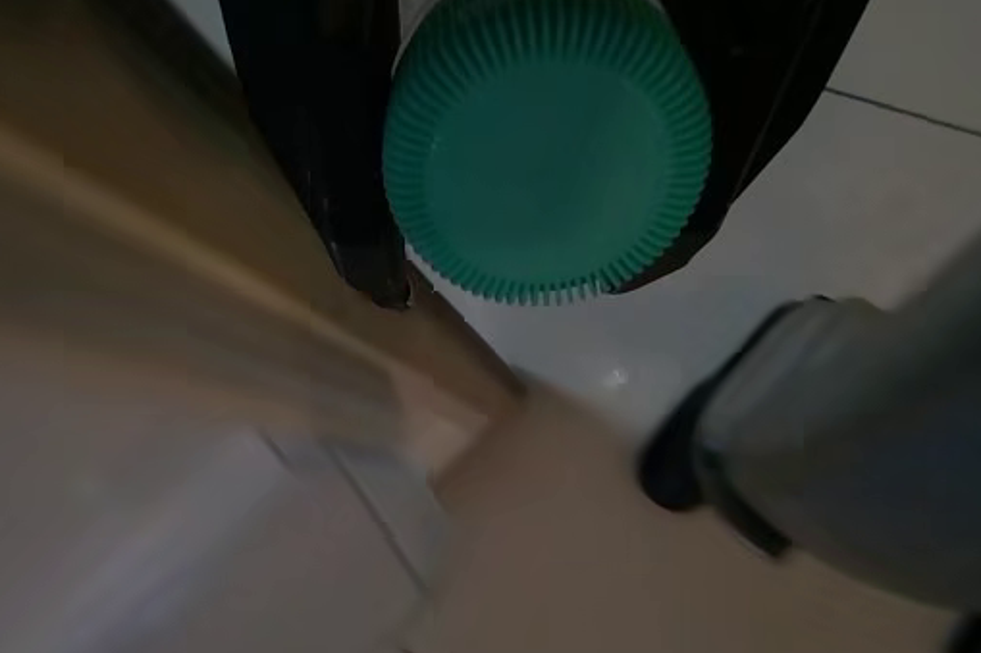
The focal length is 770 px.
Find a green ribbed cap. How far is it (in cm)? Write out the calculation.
Pixel: (548, 131)
Edges: (405, 48), (687, 217)
Size in the image = √((687 - 405)² + (217 - 48)²) = 329 px
Actual size ≈ 3.1 cm
Depth = focal length · actual size / size in the image = 770 · 3.1 / 329 = 7.3 cm
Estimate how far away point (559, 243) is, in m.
0.08
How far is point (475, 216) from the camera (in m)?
0.07
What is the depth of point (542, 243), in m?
0.08
